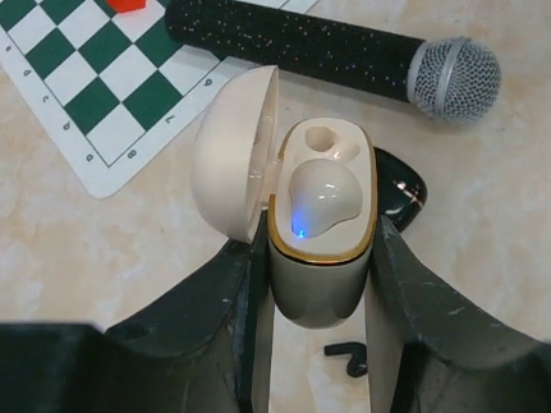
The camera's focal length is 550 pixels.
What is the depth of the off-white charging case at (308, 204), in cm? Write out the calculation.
Actual size ≈ 4.9 cm
Edge pixels: (217, 94), (364, 272)
Apparent size = √((364 − 217)² + (272 − 94)²) = 231 px
Distance = focal length × actual size / apparent size = 550 × 4.9 / 231 = 11.7 cm
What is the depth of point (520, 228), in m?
0.31
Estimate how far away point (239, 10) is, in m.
0.37
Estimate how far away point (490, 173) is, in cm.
32.5
